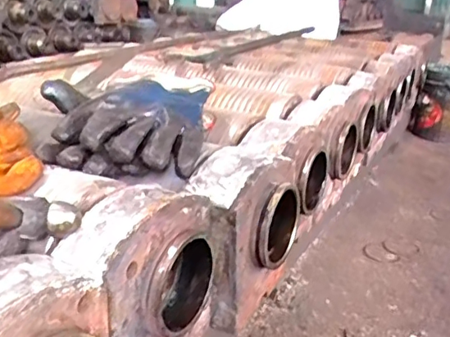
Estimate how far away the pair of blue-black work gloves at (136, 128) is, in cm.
66.7
